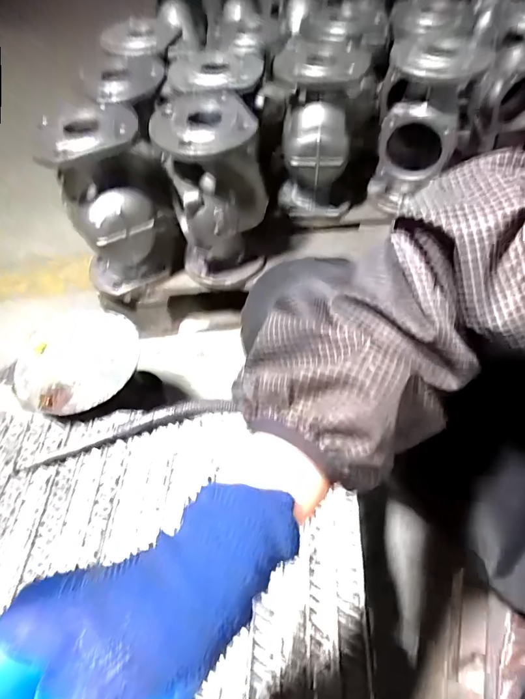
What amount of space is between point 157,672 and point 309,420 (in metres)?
0.11

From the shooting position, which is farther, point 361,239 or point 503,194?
point 361,239

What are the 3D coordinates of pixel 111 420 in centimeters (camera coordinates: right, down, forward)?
(-20.2, 9.6, 56.4)

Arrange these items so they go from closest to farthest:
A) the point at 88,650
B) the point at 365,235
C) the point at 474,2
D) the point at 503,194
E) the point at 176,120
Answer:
the point at 88,650
the point at 503,194
the point at 176,120
the point at 365,235
the point at 474,2

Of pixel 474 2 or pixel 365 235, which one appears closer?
pixel 365 235

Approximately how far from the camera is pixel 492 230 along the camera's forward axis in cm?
18.0

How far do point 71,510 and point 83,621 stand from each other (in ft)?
1.33

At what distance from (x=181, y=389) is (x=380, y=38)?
958mm

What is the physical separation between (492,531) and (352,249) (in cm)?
65.4

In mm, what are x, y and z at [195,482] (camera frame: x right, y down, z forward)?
(-83, 165, 522)

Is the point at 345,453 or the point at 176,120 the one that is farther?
the point at 176,120

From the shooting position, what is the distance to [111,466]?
53.5cm

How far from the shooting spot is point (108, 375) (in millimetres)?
556

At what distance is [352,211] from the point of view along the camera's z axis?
919 mm

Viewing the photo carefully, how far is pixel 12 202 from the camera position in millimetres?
1134

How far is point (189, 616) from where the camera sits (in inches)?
6.18

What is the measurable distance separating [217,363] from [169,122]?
444 millimetres

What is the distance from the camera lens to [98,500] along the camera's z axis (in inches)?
20.11

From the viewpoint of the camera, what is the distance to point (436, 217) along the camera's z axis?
0.624ft

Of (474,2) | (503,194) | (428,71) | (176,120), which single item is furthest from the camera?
(474,2)

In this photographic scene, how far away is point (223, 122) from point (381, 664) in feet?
2.68

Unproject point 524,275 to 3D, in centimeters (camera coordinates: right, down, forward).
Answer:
(11.3, -3.2, 18.2)

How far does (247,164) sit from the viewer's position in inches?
26.31
